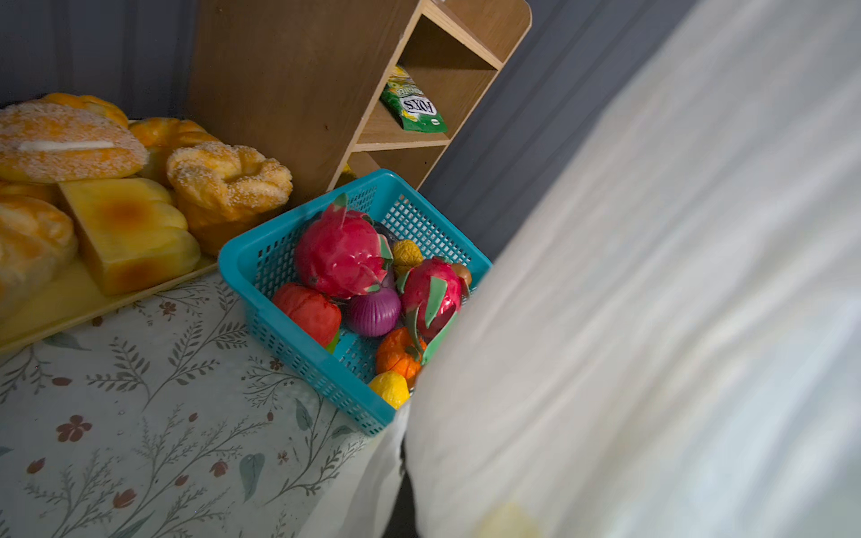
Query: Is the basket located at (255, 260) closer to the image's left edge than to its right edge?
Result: yes
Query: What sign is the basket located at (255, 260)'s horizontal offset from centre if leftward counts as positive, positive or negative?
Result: positive
